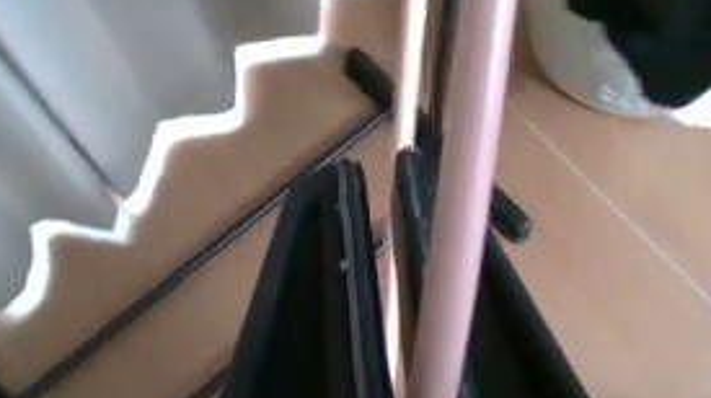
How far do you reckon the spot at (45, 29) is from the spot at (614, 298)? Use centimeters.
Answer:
Approx. 83.7 cm.
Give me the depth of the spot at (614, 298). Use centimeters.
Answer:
Approx. 121.8 cm.
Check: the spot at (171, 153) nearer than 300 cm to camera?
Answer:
Yep.
